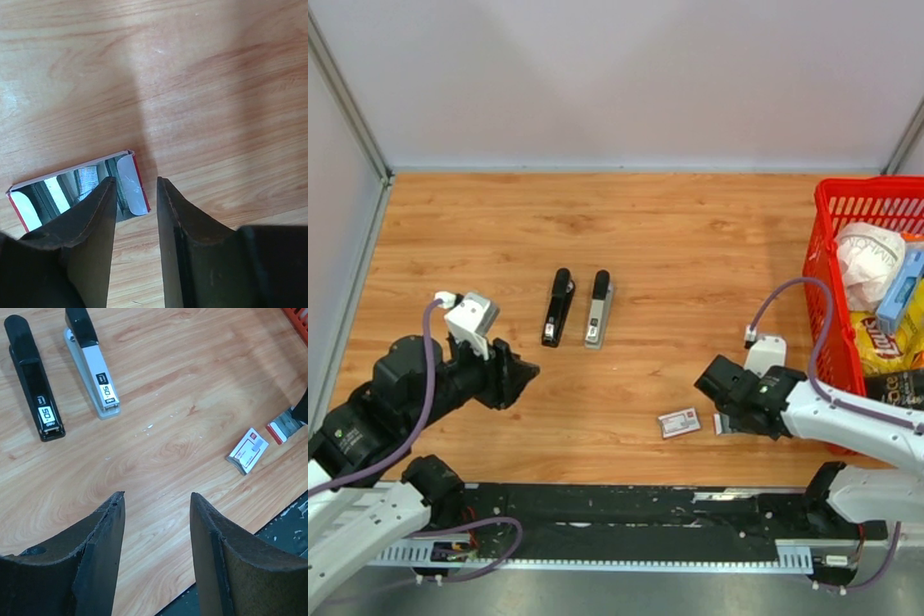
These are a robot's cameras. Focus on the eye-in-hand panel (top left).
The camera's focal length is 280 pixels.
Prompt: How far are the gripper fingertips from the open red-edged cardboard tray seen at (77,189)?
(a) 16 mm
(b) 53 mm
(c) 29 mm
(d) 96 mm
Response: (c)

